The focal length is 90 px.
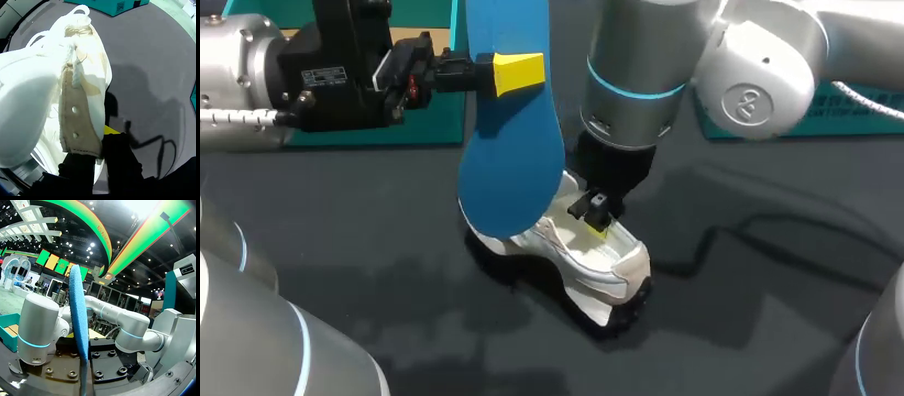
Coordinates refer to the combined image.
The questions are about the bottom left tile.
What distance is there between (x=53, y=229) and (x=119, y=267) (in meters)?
5.394

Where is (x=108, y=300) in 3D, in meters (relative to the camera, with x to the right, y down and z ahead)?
(0.295, 0.075, 2.440)

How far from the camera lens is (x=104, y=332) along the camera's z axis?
2571 millimetres

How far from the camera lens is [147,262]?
5.052 meters

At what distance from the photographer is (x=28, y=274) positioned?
4558 mm

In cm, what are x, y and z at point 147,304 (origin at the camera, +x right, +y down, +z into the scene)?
(424.0, 57.1, 655.3)

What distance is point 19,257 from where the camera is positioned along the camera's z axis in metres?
3.701

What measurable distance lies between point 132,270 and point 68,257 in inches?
214.22

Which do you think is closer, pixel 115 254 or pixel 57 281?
pixel 115 254

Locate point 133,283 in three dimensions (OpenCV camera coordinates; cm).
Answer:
(329.0, -128.6, 748.5)

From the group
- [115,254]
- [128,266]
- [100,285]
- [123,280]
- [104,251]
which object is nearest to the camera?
[100,285]

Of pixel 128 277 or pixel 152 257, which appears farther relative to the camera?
pixel 128 277

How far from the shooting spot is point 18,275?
358.0cm

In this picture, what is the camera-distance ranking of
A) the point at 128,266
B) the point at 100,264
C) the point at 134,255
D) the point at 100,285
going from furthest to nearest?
the point at 100,264 → the point at 128,266 → the point at 134,255 → the point at 100,285

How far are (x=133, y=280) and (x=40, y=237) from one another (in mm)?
8870

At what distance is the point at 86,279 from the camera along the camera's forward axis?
6.994 meters

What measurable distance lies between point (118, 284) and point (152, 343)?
291.97 inches

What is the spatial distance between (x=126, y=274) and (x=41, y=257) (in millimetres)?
7331

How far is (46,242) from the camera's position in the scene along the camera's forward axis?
5.040 m

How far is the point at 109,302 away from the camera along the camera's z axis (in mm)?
2445

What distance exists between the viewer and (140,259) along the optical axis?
16.610ft

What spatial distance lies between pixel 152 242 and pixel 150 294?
5.114m

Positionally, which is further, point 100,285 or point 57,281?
point 57,281
